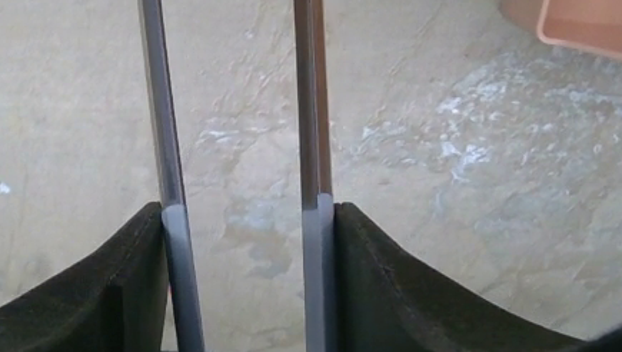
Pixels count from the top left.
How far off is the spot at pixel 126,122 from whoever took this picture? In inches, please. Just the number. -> 11.1
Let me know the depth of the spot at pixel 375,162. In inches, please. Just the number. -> 11.7
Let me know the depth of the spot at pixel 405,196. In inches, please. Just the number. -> 12.0
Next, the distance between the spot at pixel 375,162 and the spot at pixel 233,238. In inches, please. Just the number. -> 3.1
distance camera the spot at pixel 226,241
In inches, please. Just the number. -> 12.3
